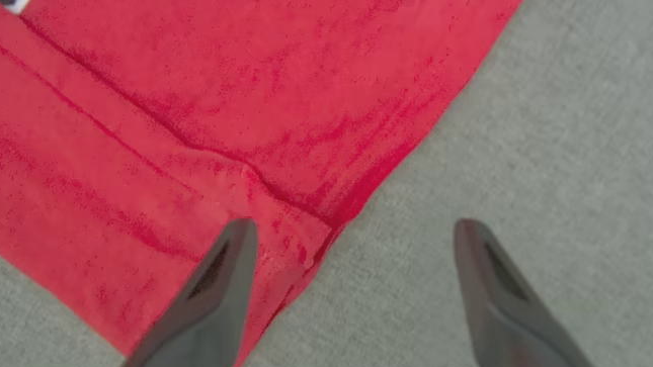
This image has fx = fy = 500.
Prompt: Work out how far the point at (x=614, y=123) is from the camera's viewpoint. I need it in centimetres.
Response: About 20.0 centimetres

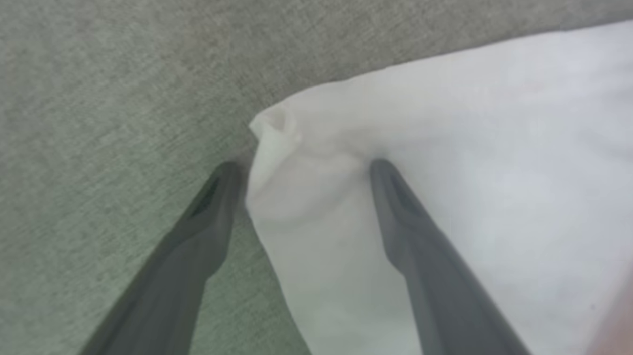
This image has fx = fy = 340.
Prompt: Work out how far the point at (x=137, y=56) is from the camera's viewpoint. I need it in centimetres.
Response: About 8.2 centimetres

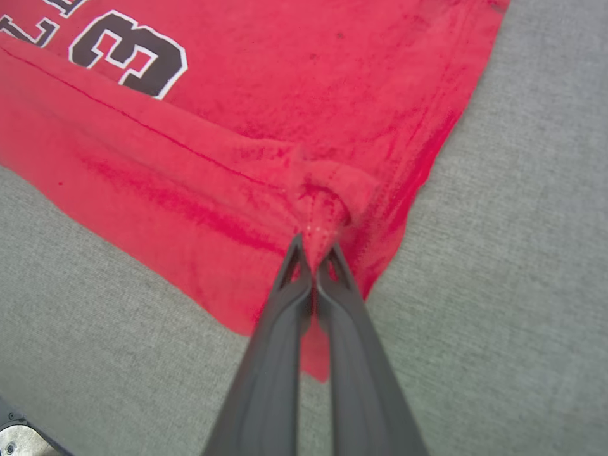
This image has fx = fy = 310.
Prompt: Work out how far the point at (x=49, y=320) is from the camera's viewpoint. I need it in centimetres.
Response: About 15.5 centimetres

